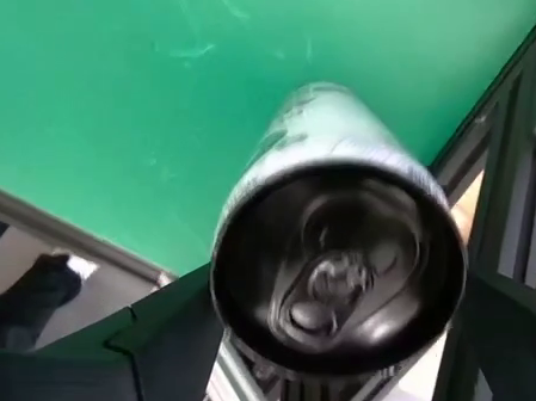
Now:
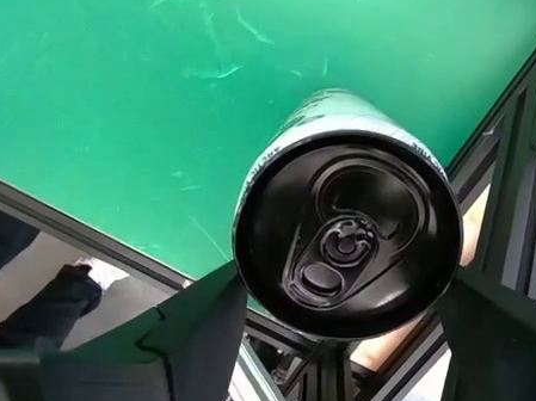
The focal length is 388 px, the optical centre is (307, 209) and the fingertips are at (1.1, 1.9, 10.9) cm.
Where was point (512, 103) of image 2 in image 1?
[505, 90]
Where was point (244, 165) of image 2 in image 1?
[225, 150]
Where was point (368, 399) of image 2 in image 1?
[349, 397]
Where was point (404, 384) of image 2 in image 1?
[385, 382]
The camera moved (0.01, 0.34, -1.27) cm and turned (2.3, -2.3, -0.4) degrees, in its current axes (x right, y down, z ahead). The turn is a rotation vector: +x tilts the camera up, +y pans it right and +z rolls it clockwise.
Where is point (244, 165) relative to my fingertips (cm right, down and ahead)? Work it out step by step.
In image 1: (225, 150)
Lens distortion: small
Without the rotation = (225, 150) rotated by (-2.3, 2.3, 0.4) degrees = (242, 166)
Shift in x = 242 - 244 = -2 px, too small to triangulate
Depth ~ 24.0 cm
Right of the camera = (x - centre x) * depth / focal length = (244 - 307) * 24.0 / 388 = -3.9 cm
Down from the camera = (y - centre y) * depth / focal length = (165 - 209) * 24.0 / 388 = -2.7 cm
Offset = (right, down, depth) - fingertips = (-3.9, -2.7, 24.0) - (1.1, 1.9, 10.9) = (-5.0, -4.6, 13.1) cm
Is that point where the fingertips would close? no
